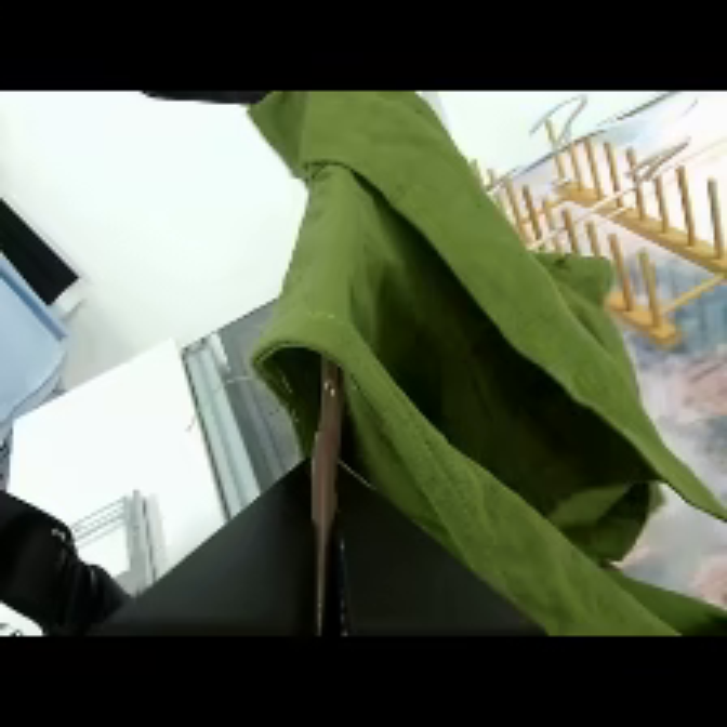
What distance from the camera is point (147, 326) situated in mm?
1178

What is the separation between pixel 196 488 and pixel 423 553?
2.442 ft

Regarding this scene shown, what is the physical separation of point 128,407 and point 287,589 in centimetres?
98.2

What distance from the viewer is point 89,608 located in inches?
23.92

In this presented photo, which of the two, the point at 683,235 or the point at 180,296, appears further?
the point at 180,296

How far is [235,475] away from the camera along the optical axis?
0.82 meters

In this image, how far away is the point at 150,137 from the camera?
1006 mm

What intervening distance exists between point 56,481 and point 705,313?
30.78 inches

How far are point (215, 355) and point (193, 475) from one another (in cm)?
26.0

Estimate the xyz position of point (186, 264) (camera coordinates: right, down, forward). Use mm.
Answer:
(-195, -209, 1126)

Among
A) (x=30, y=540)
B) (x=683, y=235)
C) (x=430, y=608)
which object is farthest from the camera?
(x=683, y=235)

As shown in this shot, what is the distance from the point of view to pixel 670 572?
0.52 metres

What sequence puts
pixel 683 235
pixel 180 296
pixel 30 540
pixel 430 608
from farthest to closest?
pixel 180 296
pixel 683 235
pixel 30 540
pixel 430 608

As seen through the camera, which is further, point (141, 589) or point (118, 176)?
point (118, 176)

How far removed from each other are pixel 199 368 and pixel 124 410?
0.397 feet

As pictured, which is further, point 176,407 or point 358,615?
point 176,407

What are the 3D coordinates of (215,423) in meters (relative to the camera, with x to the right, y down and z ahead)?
(-0.124, 0.026, 0.925)

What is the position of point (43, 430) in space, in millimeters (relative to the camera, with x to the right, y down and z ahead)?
(-408, 41, 1118)

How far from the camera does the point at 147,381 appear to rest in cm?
109.6

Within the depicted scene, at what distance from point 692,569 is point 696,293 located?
0.33m

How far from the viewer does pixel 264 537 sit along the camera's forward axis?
12.1 centimetres

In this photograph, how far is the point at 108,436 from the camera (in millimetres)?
1014

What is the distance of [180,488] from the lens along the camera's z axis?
0.85 metres
